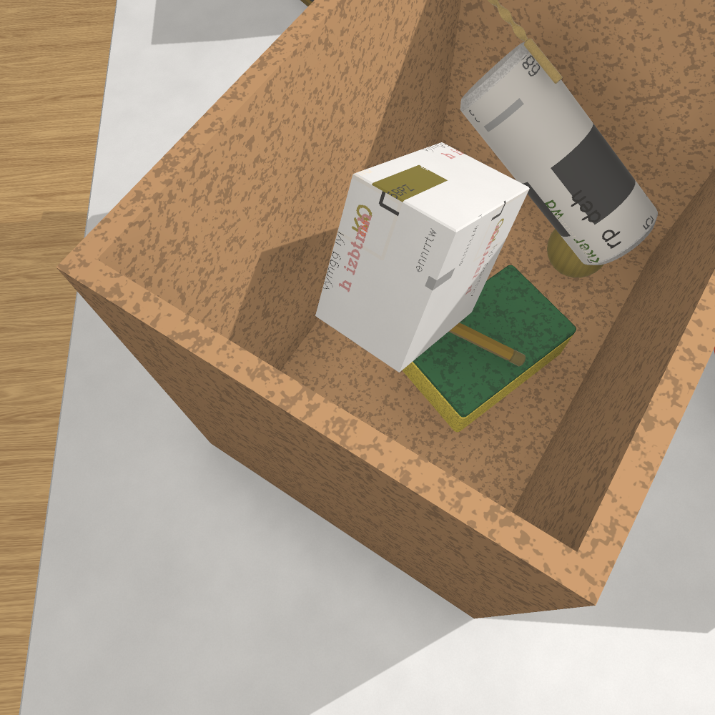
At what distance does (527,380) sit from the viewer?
42.3 centimetres

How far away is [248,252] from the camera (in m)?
0.305

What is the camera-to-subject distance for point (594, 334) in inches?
17.17

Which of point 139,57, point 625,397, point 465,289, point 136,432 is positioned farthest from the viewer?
point 139,57

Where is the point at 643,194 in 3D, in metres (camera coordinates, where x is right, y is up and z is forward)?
(0.173, 0.099, 0.373)

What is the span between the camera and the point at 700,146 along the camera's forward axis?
36.6cm

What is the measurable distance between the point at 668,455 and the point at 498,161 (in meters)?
0.243

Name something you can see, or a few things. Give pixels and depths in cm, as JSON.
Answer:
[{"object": "sponge", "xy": [480, 372], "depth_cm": 38.5}, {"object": "can", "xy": [559, 159], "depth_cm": 35.4}]

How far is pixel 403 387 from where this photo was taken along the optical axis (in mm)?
423

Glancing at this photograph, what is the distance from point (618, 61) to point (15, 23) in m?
2.144

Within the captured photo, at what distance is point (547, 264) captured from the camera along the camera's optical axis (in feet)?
1.510

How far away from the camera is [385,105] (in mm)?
359

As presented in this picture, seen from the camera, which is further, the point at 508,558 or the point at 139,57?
the point at 139,57

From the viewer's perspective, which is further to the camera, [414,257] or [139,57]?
[139,57]

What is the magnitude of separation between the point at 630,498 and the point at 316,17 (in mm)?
223

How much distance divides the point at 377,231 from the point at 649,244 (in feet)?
0.851

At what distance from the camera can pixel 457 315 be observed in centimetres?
35.9

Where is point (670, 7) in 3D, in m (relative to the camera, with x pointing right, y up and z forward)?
(0.159, 0.178, 0.314)
